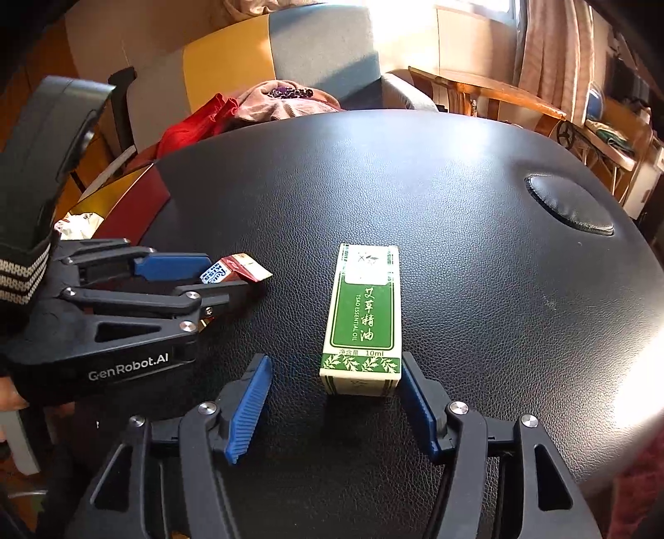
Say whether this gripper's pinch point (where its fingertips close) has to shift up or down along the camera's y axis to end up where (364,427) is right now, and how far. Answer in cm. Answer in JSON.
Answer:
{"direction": "down", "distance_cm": 3.0}

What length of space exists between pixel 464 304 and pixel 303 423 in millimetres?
115

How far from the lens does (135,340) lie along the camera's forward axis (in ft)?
0.22

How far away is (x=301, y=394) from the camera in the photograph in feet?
0.41

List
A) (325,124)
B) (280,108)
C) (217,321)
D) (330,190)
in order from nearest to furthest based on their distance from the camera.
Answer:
(217,321), (330,190), (325,124), (280,108)

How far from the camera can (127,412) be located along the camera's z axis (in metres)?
0.12

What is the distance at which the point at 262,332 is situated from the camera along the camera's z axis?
14.8 cm

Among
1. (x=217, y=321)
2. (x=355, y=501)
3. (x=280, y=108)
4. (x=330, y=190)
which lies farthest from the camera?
(x=280, y=108)

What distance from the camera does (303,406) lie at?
0.395 feet

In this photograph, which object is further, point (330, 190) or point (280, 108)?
point (280, 108)

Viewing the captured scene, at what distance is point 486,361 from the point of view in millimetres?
119

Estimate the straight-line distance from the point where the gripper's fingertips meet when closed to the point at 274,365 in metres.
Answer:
0.03

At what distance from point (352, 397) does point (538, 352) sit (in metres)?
0.12

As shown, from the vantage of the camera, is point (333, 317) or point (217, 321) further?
point (217, 321)

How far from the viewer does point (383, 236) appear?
181 mm

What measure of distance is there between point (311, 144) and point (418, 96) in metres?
0.39

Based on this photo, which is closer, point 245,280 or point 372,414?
point 372,414

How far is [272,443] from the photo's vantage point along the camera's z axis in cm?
11.0

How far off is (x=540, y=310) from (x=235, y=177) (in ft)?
1.08

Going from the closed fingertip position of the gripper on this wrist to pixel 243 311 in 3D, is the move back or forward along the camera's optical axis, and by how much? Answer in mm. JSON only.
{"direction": "forward", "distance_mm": 29}

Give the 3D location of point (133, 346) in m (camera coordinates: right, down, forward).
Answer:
(-0.063, 0.018, 0.062)

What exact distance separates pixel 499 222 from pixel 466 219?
0.114 feet

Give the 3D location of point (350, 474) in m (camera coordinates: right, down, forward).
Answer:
(0.009, 0.087, 0.098)

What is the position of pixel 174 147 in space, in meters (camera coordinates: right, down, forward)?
(-0.456, -0.418, 0.552)

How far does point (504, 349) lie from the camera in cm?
12.0

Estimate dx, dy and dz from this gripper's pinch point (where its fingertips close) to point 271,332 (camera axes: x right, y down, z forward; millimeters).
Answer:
(-36, -12, 18)

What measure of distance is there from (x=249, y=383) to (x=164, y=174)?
42.9cm
